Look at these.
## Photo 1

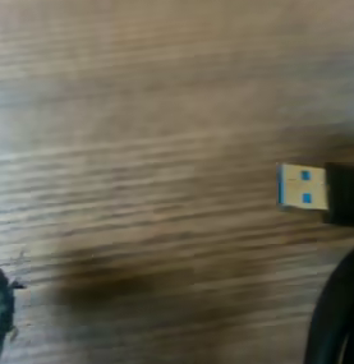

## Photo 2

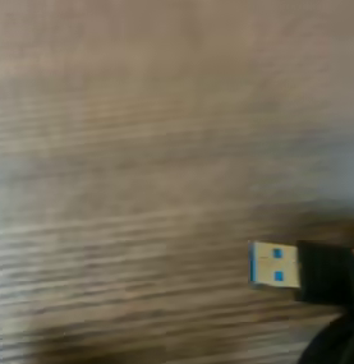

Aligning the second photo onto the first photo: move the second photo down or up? up
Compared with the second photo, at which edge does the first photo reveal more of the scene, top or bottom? bottom
